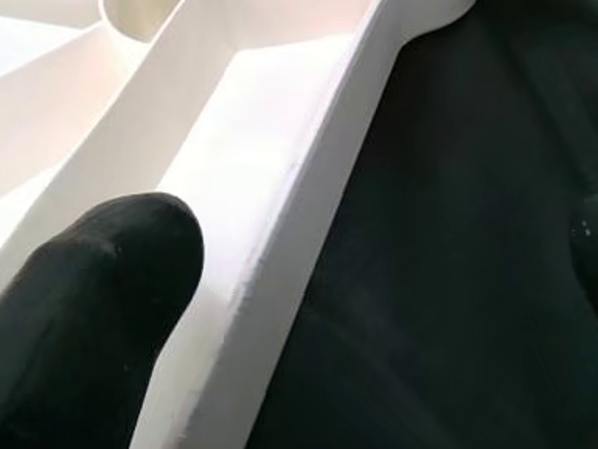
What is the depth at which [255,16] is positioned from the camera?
186 mm

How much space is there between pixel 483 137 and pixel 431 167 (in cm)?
1.9

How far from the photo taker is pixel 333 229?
162mm

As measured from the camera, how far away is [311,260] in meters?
0.144

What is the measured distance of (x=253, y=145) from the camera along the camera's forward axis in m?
0.165

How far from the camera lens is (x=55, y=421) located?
0.063 meters

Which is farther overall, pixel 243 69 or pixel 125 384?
pixel 243 69

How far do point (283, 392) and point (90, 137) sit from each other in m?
0.071

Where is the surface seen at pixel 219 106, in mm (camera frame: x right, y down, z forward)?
(-23, -34, 181)

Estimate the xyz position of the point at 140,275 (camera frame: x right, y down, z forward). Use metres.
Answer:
(-0.020, 0.007, 0.083)

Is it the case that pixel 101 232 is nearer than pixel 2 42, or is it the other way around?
pixel 101 232

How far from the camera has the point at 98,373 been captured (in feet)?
0.233

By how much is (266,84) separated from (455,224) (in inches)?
2.64

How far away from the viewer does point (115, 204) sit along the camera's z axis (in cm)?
9.1

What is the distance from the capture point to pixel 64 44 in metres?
0.183

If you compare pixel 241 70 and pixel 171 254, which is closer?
pixel 171 254

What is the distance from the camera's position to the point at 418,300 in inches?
5.79

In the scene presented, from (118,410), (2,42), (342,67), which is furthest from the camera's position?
(2,42)

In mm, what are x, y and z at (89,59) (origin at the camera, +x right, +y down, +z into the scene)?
(-62, -49, 186)

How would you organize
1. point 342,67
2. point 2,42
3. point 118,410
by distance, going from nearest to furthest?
1. point 118,410
2. point 342,67
3. point 2,42

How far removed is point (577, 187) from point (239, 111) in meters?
0.093

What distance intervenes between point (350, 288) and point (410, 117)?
0.060m

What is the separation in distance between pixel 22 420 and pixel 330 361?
0.289 feet
